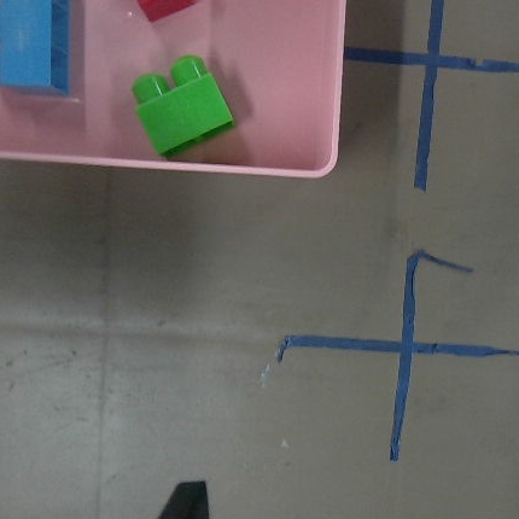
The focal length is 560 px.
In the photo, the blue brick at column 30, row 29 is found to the left of the gripper.
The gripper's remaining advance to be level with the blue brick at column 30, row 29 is 27 centimetres.
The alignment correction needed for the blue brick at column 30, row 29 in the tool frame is 23 centimetres left and 22 centimetres up.
